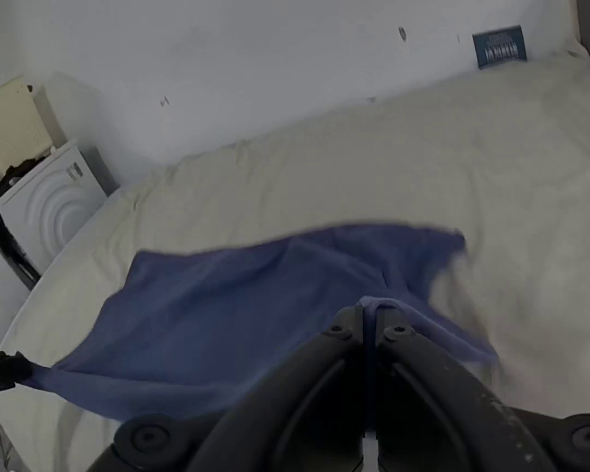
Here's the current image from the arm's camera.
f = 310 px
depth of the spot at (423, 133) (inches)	22
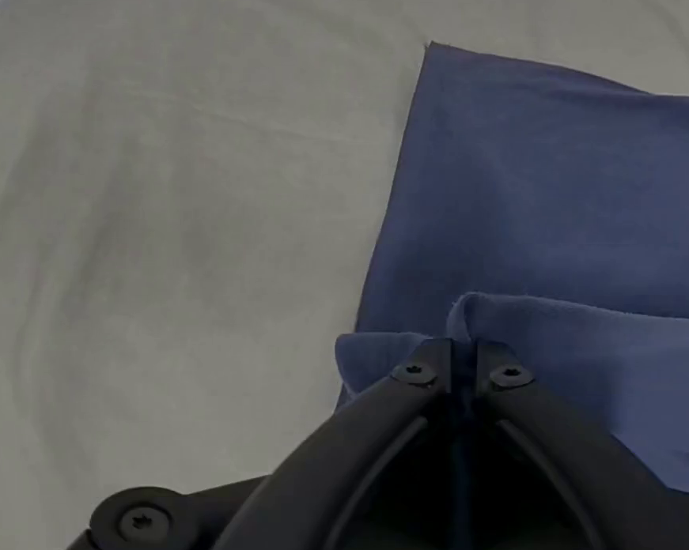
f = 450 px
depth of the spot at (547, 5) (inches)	14
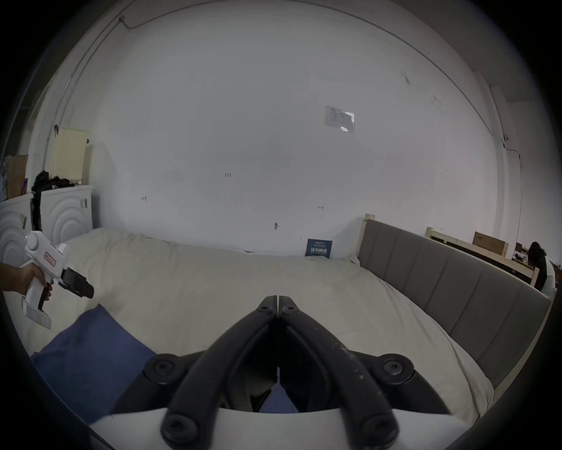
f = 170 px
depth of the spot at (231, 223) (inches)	40
